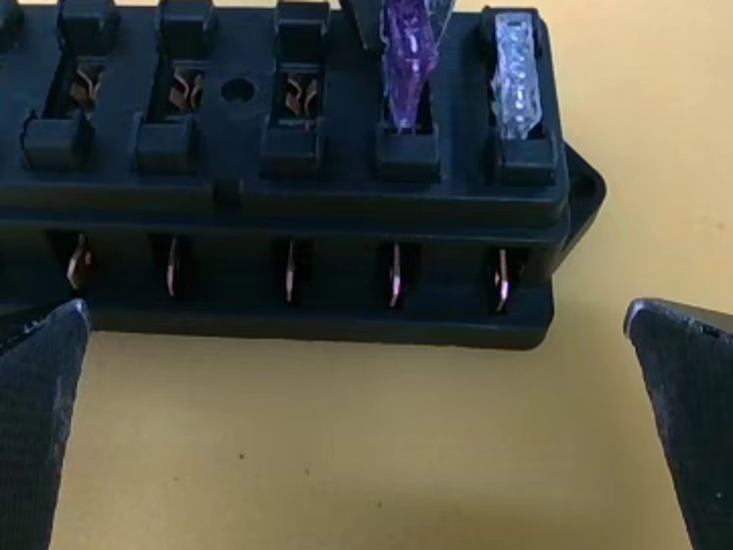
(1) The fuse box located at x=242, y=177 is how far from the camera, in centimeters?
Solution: around 10.3 centimeters
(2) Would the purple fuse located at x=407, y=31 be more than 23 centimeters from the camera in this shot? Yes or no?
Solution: no
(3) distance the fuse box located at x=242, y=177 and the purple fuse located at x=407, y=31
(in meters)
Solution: around 0.028 meters
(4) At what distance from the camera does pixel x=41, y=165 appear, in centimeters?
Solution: around 10.1 centimeters
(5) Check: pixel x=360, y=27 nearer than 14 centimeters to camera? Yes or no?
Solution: yes
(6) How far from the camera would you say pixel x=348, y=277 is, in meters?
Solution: around 0.115 meters
